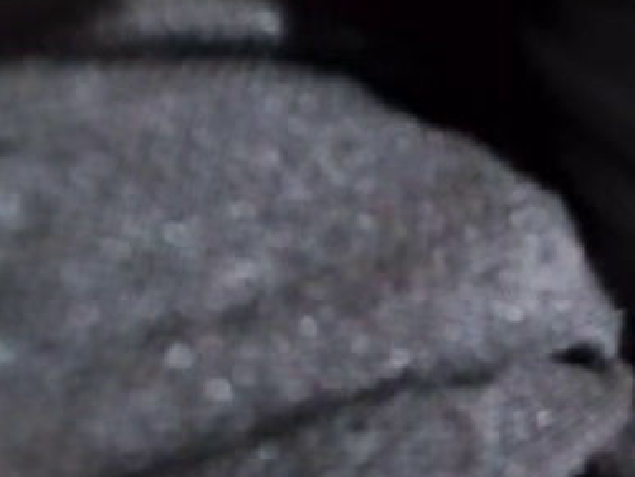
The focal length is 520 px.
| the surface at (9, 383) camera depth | 6.6 cm |
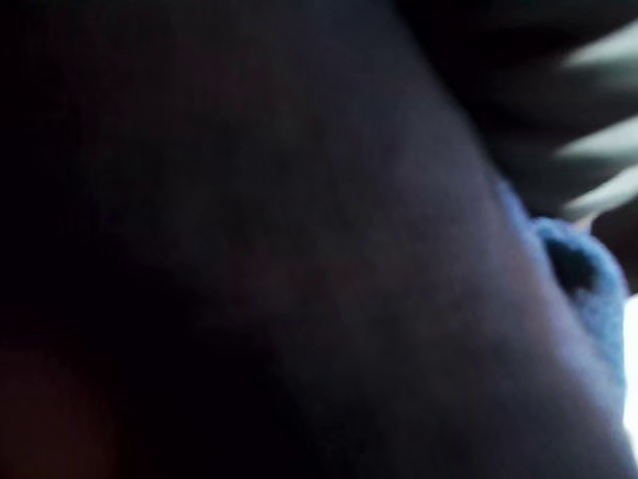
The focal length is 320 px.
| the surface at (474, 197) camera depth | 6.1 cm |
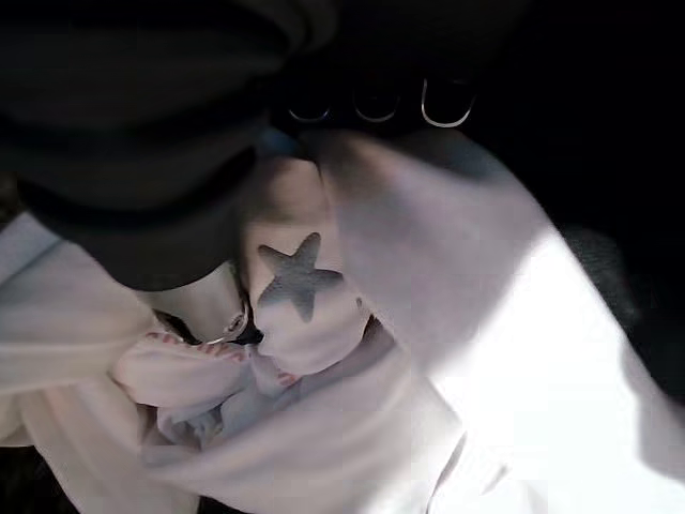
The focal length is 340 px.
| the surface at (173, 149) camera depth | 6.4 cm |
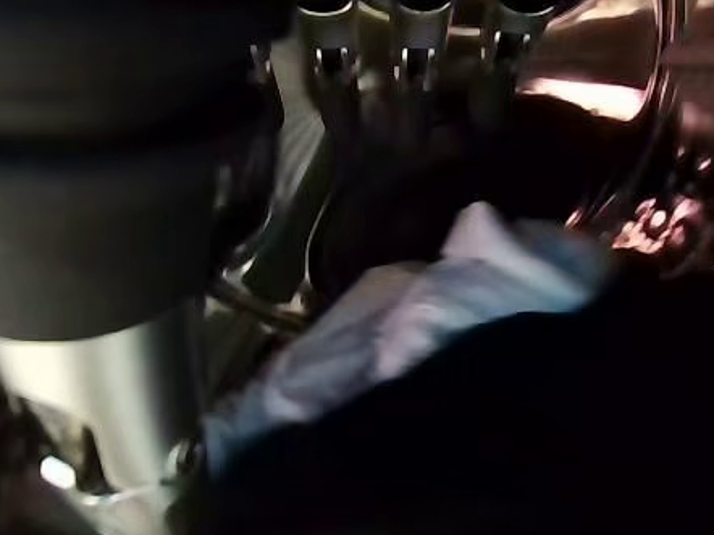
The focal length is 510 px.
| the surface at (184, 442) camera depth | 10.7 cm |
